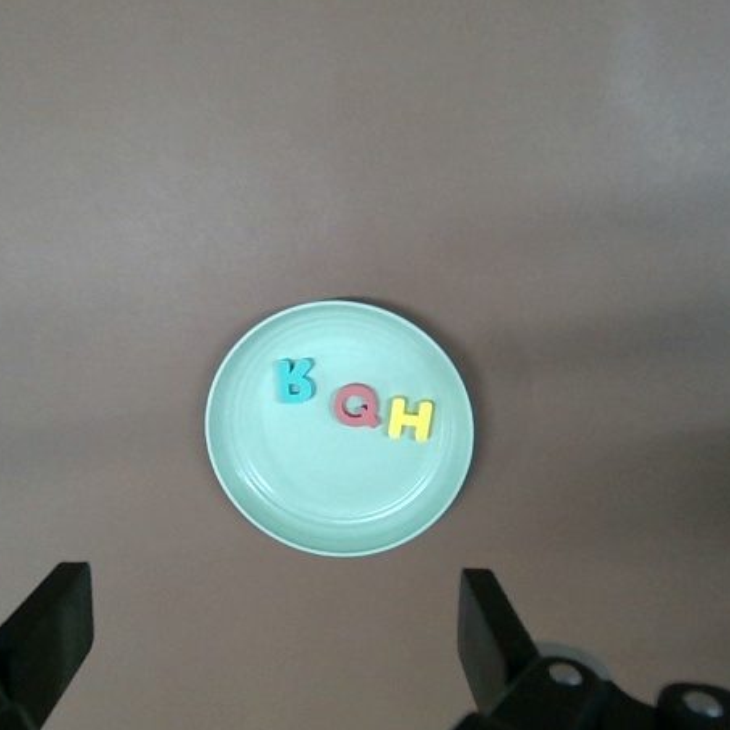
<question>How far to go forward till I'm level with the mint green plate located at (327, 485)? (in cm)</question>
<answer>About 32.8 cm.</answer>
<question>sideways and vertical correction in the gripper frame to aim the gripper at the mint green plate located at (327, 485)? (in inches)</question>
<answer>Right: 0.8 in; down: 2.5 in.</answer>
